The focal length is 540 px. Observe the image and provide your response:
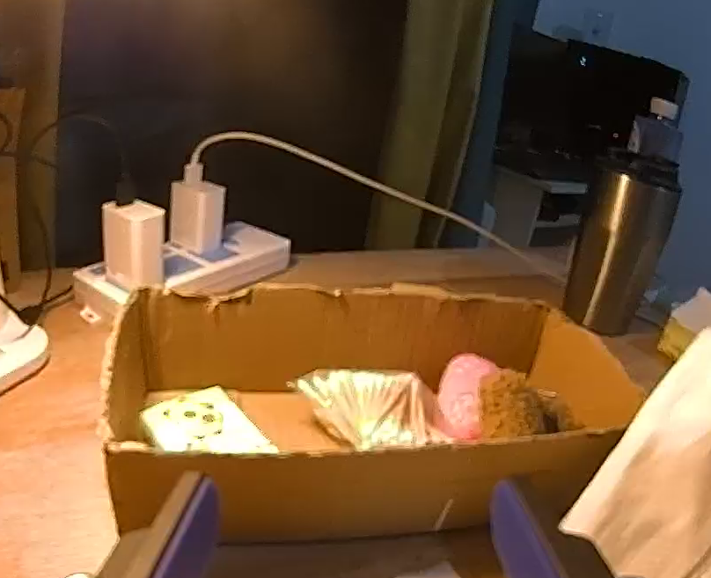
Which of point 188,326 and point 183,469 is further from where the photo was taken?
point 188,326

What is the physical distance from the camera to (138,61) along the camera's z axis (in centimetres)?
66.3

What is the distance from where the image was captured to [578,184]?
1.304 meters

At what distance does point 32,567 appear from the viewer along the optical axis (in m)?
0.176

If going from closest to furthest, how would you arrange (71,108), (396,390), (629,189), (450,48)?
(396,390) → (629,189) → (71,108) → (450,48)

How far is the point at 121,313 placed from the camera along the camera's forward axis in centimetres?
24.3

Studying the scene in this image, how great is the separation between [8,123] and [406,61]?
2.451 ft

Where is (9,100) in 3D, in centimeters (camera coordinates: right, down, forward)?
(-23.7, -13.8, 30.1)

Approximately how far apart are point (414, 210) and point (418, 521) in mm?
854

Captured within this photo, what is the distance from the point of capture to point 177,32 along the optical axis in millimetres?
693

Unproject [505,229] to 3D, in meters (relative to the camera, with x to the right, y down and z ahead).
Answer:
(0.367, -0.152, 1.286)

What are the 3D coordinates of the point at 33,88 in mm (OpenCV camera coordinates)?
(-288, -190, 401)

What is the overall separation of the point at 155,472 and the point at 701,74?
7.186ft

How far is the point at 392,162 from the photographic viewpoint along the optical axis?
98.4 centimetres

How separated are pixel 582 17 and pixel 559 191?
1064 millimetres

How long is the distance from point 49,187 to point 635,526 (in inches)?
20.75

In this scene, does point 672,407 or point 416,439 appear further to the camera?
point 416,439

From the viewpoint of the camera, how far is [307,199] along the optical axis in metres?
0.989

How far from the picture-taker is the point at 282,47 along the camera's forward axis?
0.826 meters

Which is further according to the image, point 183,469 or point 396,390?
point 396,390

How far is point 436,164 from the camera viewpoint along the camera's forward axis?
1059 millimetres

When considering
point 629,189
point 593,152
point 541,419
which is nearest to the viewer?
point 541,419

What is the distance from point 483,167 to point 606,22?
1.174m
